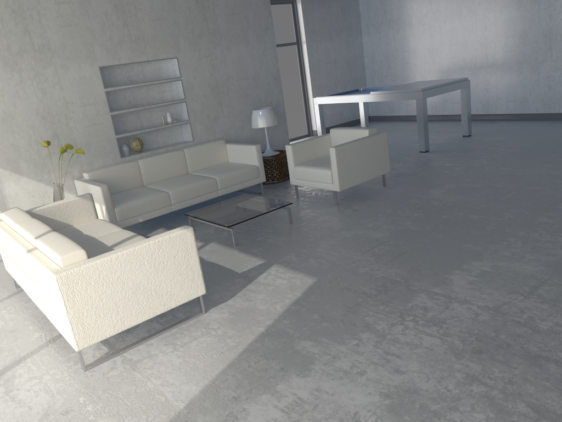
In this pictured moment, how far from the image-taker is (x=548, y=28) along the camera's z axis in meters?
7.19

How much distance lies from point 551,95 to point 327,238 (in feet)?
17.8

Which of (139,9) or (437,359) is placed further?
(139,9)

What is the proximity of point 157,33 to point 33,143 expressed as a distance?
181 cm

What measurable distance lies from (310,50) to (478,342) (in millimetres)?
7583

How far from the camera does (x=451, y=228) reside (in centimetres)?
386

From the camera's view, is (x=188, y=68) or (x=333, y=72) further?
(x=333, y=72)

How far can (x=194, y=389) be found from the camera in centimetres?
235

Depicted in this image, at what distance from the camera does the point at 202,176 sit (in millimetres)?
5408

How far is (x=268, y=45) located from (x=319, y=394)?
5231 millimetres

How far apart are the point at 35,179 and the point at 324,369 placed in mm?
3846

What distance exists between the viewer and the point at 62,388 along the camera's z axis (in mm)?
2520

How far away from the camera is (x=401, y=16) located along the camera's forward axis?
902 centimetres

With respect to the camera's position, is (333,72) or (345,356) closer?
(345,356)

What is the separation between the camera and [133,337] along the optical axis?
2.92 m

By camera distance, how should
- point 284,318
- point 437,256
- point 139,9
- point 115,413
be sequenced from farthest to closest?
1. point 139,9
2. point 437,256
3. point 284,318
4. point 115,413

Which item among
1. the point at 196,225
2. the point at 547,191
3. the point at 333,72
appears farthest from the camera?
the point at 333,72

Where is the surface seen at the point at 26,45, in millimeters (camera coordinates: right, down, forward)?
(-2450, -1585, 4677)

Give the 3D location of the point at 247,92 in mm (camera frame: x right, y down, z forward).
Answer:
(-439, -1546, 6334)

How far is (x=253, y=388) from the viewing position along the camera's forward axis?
7.51 feet

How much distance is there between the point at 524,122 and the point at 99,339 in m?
7.33

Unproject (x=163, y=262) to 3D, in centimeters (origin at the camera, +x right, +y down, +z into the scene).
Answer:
(-67, 30, 279)

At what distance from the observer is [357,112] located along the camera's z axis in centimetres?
1004
